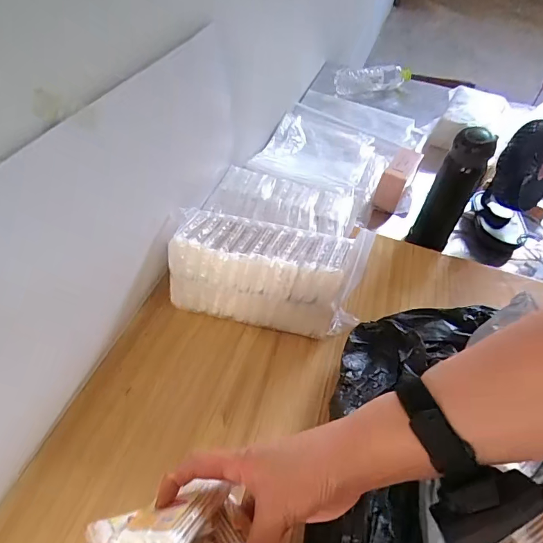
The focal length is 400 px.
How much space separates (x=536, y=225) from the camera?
2.603 feet

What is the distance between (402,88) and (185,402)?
1.079 metres

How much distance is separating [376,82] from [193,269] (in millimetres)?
996

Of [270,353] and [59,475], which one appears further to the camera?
[270,353]

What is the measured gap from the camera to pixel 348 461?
27.8cm

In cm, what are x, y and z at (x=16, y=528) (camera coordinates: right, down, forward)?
(-22.2, 22.4, 35.1)

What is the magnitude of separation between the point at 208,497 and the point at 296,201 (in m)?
0.394

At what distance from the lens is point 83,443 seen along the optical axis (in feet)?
1.334

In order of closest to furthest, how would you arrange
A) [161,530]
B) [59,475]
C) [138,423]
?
1. [161,530]
2. [59,475]
3. [138,423]

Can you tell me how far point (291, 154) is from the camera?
847 mm

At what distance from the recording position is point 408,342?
1.514 ft

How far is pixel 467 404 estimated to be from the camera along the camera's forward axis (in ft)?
0.850

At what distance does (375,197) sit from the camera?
0.760 m

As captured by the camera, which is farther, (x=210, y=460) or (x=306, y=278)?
(x=306, y=278)

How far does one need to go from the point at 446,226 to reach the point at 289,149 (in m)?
0.356

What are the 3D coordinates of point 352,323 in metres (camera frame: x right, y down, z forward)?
(0.110, 0.070, 0.543)

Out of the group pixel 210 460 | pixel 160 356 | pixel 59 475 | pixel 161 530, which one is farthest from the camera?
pixel 160 356

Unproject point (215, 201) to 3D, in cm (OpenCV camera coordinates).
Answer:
(-8.0, -9.9, 57.3)

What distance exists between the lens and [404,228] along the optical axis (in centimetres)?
127.0

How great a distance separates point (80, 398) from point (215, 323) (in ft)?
0.573

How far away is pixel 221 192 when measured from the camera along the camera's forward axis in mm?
576

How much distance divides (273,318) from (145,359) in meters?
0.159

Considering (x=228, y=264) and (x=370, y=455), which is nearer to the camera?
(x=370, y=455)
